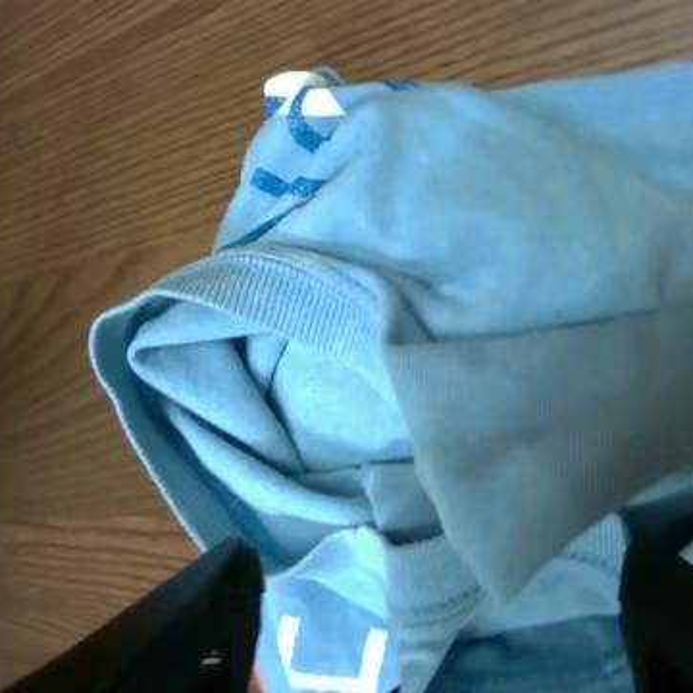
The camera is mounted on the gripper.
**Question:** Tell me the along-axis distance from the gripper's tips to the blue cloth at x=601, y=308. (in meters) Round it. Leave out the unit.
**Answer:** 0.06

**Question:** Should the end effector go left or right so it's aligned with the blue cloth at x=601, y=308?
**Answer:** right

